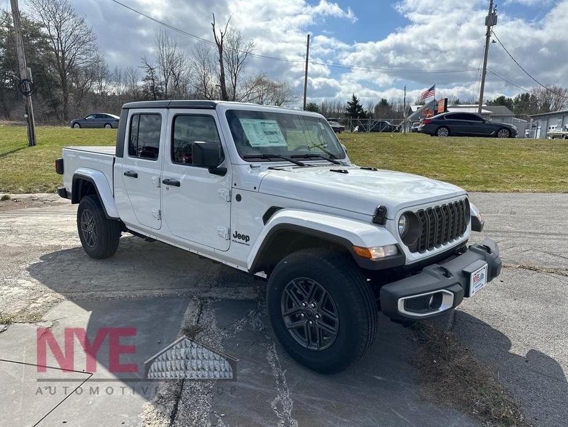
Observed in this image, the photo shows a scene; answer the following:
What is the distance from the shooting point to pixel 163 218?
4.18 meters

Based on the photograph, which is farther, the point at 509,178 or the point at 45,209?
the point at 509,178

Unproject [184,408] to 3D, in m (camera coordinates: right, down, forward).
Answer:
(-0.62, 1.21, 2.56)

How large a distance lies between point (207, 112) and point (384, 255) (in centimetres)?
210

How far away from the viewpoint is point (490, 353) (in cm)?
323

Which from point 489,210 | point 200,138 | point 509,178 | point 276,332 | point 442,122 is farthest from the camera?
point 442,122

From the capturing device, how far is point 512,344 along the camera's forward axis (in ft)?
11.1

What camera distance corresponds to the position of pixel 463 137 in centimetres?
1951

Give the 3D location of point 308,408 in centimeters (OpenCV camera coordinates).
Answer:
(15, 123, 259)

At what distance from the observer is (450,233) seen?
327 cm

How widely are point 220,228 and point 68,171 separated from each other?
3.37 m

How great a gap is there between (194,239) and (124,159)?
1521 mm

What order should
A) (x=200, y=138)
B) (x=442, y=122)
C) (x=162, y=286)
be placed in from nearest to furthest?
(x=200, y=138) → (x=162, y=286) → (x=442, y=122)

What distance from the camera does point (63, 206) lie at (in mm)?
8680

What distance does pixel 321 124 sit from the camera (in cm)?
459

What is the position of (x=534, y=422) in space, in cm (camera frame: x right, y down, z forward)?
(150, 125, 246)

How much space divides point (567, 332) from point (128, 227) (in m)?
4.56

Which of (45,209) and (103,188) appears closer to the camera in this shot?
(103,188)

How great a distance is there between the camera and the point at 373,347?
11.0ft

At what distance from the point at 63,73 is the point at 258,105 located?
53.2 metres

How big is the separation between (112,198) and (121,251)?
1118 mm

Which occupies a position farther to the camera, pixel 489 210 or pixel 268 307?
pixel 489 210

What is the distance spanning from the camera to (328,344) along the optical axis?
2.83m
